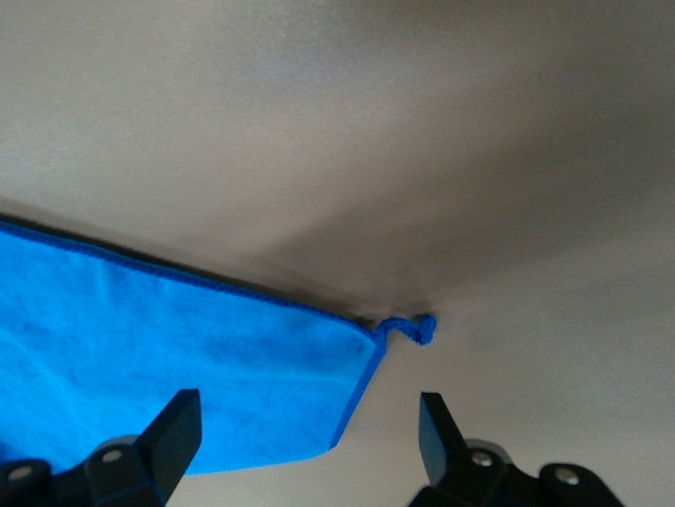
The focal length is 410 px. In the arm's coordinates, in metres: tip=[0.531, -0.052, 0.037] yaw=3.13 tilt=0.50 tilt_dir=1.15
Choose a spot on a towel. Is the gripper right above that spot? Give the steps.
Towel: pixel (158, 359)
Going straight down, the gripper lands at: (334, 333)
Gap right in the picture ≈ -0.107 m
Gap up in the picture ≈ -0.041 m
Picture right, in the arm's axes = (cos(yaw), sin(yaw)) = (cos(3.13), sin(3.13)) = (-1.000, 0.012)
Picture up, in the arm's axes = (-sin(yaw), cos(yaw)) = (-0.012, -1.000)
Move = gap right × picture right + gap up × picture up = -0.107 × (-1.000, 0.012) + (-0.041) × (-0.012, -1.000) = (0.107, 0.040) m
New position = tip + move = (0.531, -0.052) + (0.107, 0.040) = (0.638, -0.012) m
Distance to move = √(0.107² + 0.040²) = 0.114 m
Lined up (within 0.02 m)? 0.114 ≥ 0.02, so no
